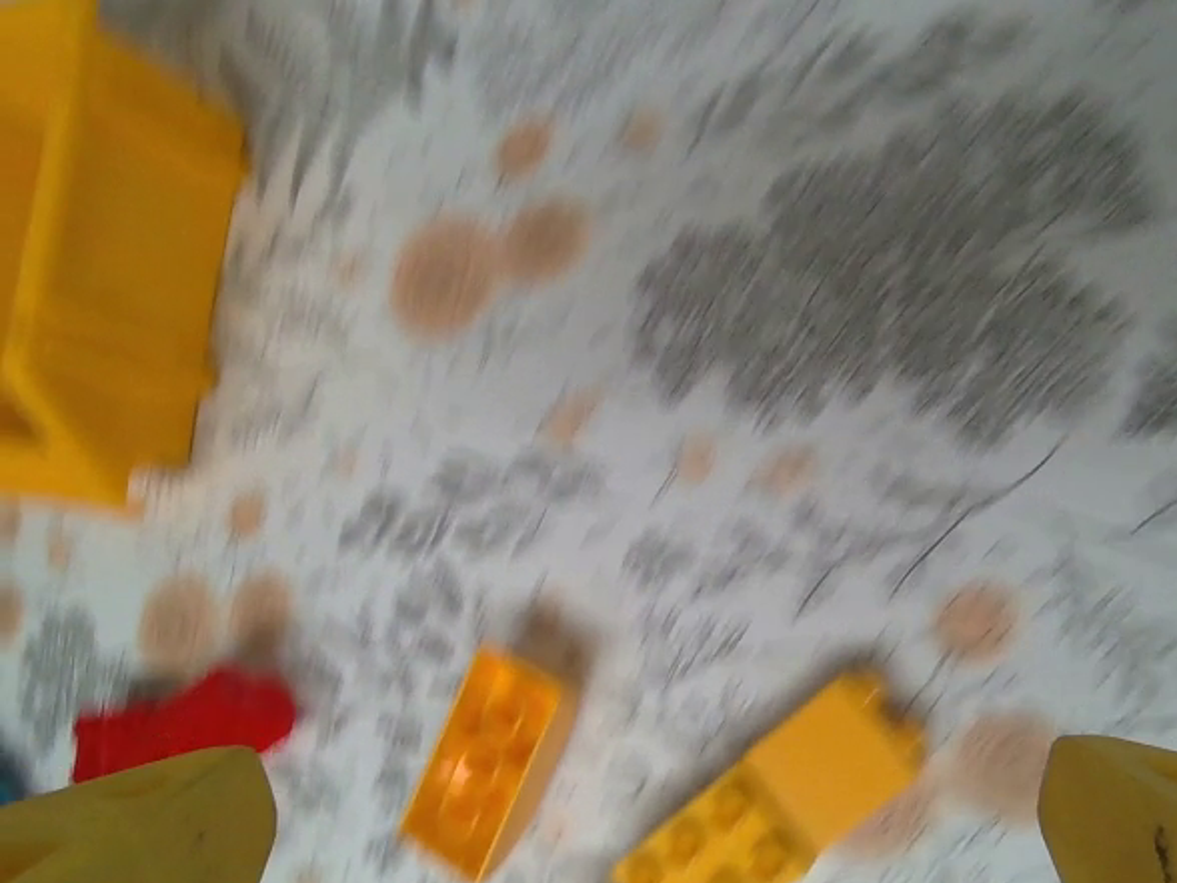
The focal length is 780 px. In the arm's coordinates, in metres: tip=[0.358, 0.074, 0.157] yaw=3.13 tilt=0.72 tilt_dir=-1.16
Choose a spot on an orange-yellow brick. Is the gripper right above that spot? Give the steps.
Orange-yellow brick: at (833, 761)
Going straight down, the gripper lands at: (811, 700)
Gap right in the picture ≈ 0.005 m
Gap up in the picture ≈ -0.016 m
Picture right, in the arm's axes = (cos(yaw), sin(yaw)) = (cos(3.13), sin(3.13)) = (-1.000, 0.012)
Picture up, in the arm's axes = (-sin(yaw), cos(yaw)) = (-0.012, -1.000)
Move = gap right × picture right + gap up × picture up = 0.005 × (-1.000, 0.012) + (-0.016) × (-0.012, -1.000) = (-0.005, 0.016) m
Target = tip + move = (0.358, 0.074) + (-0.005, 0.016) = (0.353, 0.090) m
Distance to move = √((-0.005)² + 0.016²) = 0.017 m
Lined up (within 0.02 m)? 0.017 < 0.02, so yes
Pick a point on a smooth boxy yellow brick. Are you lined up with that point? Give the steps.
Smooth boxy yellow brick: at (509, 725)
Going straight down, the gripper lands at: (811, 700)
Gap right in the picture ≈ -0.088 m
Gap up in the picture ≈ -0.008 m
Picture right, in the arm's axes = (cos(yaw), sin(yaw)) = (cos(3.13), sin(3.13)) = (-1.000, 0.012)
Picture up, in the arm's axes = (-sin(yaw), cos(yaw)) = (-0.012, -1.000)
Move = gap right × picture right + gap up × picture up = -0.088 × (-1.000, 0.012) + (-0.008) × (-0.012, -1.000) = (0.088, 0.007) m
Target = tip + move = (0.358, 0.074) + (0.088, 0.007) = (0.446, 0.081) m
Distance to move = √(0.088² + 0.007²) = 0.088 m
Lined up (within 0.02 m)? 0.088 ≥ 0.02, so no
